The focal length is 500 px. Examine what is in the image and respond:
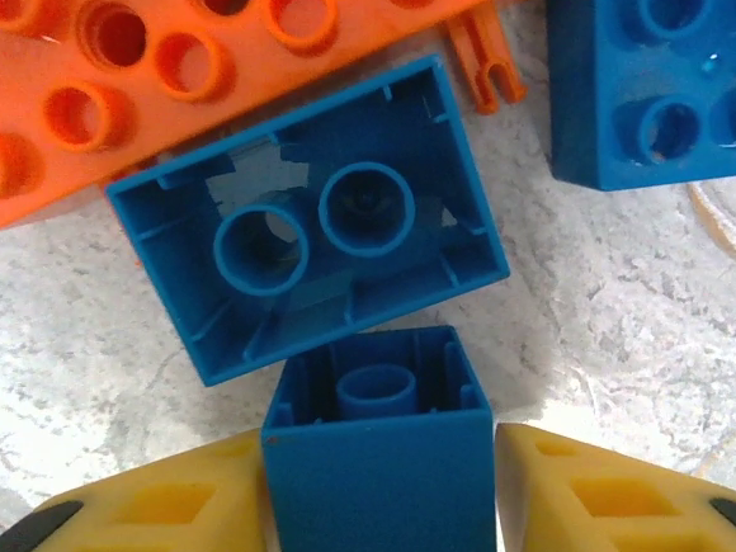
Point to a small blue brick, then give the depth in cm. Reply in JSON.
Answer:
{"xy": [378, 400], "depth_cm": 7.5}

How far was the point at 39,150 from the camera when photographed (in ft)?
0.230

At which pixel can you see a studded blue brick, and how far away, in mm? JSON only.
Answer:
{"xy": [664, 69], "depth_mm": 65}

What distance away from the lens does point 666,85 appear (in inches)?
2.60

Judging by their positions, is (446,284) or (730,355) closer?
(446,284)

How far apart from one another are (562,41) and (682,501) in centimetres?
6.7

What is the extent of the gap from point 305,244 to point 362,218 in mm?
15

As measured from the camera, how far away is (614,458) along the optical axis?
0.073m

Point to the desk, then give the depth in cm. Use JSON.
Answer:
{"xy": [632, 341], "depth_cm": 9.7}

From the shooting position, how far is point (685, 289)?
0.310 ft

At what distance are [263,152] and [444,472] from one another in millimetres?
58

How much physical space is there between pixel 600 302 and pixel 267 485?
0.069 metres

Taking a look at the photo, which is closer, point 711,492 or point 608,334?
point 711,492

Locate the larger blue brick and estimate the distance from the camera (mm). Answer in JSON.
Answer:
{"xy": [305, 234], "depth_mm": 74}

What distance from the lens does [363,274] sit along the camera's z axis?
8.8 cm

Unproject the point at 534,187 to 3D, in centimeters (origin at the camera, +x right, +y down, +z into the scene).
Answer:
(3.0, -1.6, 8.9)

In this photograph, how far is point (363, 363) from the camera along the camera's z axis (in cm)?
9.6

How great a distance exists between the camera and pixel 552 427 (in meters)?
0.103

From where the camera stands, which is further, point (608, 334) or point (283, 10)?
point (608, 334)

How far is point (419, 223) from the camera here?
0.282 ft

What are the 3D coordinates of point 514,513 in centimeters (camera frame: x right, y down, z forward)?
(2.3, 3.7, 7.8)
